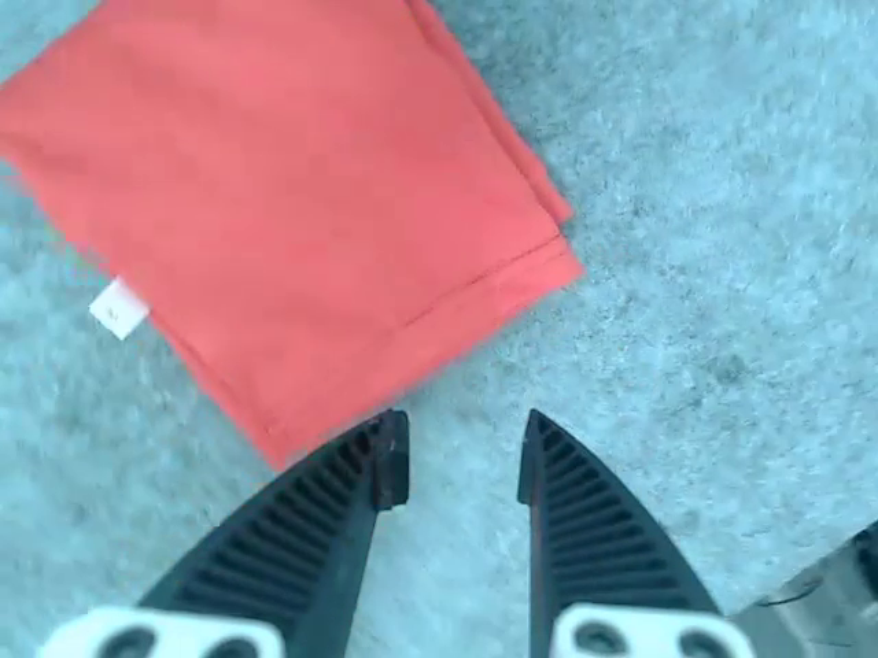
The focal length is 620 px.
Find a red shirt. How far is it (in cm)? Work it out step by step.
Position in the image: (290, 206)
Edges: (129, 285), (463, 54)
Size in the image = √((463 - 129)² + (285 - 54)²) = 406 px
Actual size ≈ 13.9 cm
Distance = focal length × actual size / size in the image = 620 × 13.9 / 406 = 21.2 cm
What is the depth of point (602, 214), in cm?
24.5
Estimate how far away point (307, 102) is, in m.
0.206
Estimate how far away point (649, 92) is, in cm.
23.8
